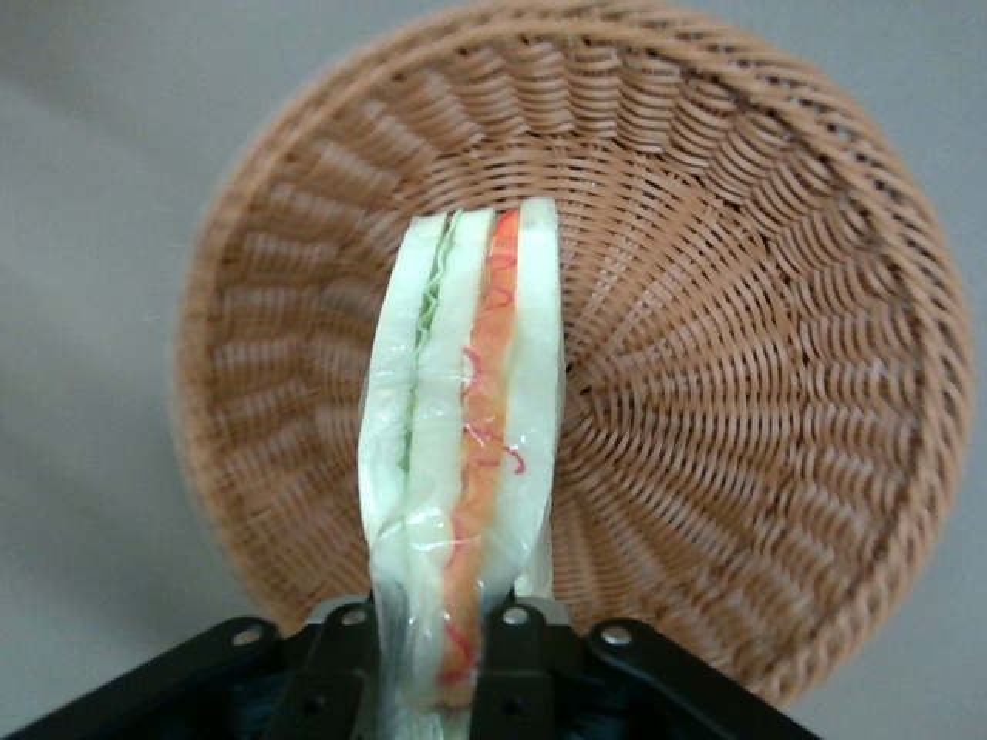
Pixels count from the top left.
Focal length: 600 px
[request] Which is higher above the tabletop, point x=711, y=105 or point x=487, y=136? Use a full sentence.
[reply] Of point x=711, y=105 and point x=487, y=136, point x=711, y=105 is higher.
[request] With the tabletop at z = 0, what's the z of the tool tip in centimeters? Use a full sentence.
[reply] To bring its tips level with the tabletop, the hand must descend 12.4 cm.
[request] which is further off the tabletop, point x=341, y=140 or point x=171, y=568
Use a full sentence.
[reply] Of point x=341, y=140 and point x=171, y=568, point x=341, y=140 is higher.
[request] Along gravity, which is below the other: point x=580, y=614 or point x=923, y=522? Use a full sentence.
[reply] The one that's lower is point x=580, y=614.
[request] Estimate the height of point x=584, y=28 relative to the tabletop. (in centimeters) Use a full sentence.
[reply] Point x=584, y=28 is 5.8 cm above the tabletop.
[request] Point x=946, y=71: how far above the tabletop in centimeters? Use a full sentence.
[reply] Point x=946, y=71 is 0.0 cm above the tabletop.
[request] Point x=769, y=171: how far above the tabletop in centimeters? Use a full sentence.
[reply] Point x=769, y=171 is 3.7 cm above the tabletop.
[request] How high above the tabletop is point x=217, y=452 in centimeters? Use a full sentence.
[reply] Measured up from the tabletop, point x=217, y=452 is at 4.9 cm.
